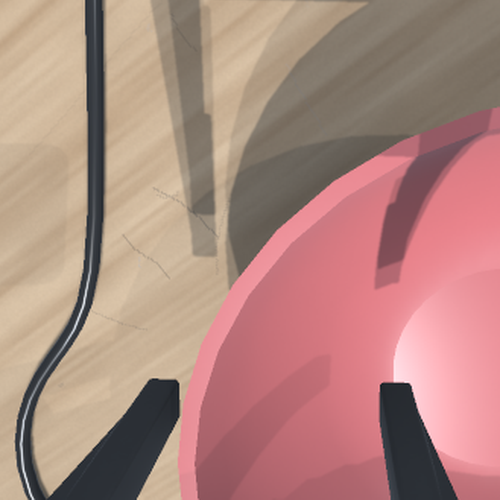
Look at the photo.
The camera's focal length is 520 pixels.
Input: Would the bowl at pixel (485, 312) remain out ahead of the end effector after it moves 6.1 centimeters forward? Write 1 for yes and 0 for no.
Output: 0
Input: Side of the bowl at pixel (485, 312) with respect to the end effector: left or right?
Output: right
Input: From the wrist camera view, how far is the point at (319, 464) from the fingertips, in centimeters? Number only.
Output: 3.5
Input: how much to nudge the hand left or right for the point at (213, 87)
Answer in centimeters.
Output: left 1.7
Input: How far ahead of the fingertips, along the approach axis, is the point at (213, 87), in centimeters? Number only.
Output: 3.1
